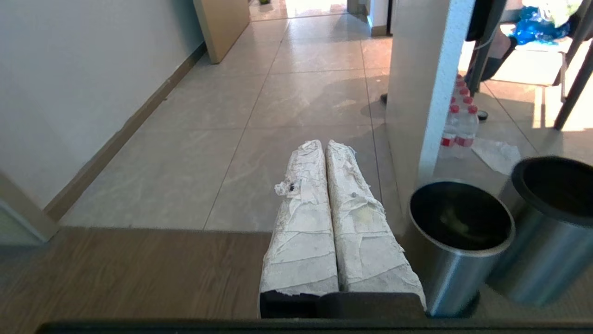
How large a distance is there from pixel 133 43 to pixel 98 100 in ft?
1.388

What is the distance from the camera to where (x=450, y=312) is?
0.702m

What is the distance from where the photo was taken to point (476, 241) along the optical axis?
0.694 meters

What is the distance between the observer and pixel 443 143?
3.675 feet

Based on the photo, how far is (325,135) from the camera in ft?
4.457

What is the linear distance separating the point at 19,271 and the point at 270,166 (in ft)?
2.970

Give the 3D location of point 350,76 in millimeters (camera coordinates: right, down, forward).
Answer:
(323, -546, 1768)

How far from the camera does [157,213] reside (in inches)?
43.60

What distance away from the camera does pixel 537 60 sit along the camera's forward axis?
1689 millimetres

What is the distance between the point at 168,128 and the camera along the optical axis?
1549 millimetres

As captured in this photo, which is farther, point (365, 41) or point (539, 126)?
point (365, 41)

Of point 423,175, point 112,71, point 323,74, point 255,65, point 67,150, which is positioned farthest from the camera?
point 255,65

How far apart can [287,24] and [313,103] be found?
4.796ft

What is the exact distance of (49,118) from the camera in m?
1.120

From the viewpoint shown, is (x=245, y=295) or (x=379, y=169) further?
(x=379, y=169)

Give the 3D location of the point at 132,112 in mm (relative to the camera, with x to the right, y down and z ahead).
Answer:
(-851, -299, 1560)

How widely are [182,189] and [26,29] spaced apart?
762mm
